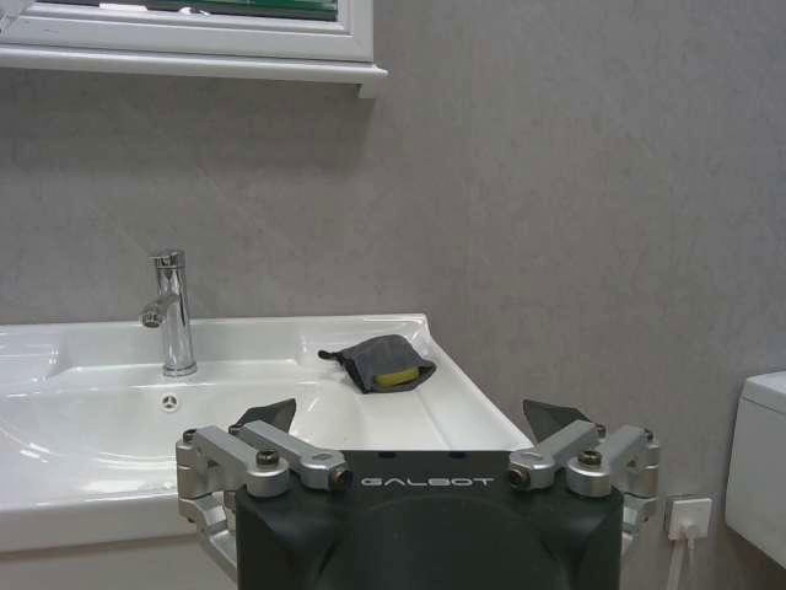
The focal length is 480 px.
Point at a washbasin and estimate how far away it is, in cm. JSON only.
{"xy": [93, 418], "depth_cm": 67.2}
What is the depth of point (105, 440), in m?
0.669
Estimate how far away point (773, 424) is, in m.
0.908
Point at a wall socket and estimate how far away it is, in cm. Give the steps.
Location: (685, 510)
Edges: (666, 518), (709, 518)
Size in pixels = 709 - 666 = 43 px
True size ≈ 8.7 cm
Depth = focal length · true size / size in pixels = 480 · 8.7 / 43 = 97.1 cm
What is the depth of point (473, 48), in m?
0.800
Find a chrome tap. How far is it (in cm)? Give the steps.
Location: (176, 353)
Edges: (158, 250), (171, 375)
Size in pixels = √((171 - 158)² + (375 - 250)²) = 126 px
True size ≈ 19.3 cm
Depth = focal length · true size / size in pixels = 480 · 19.3 / 126 = 73.5 cm
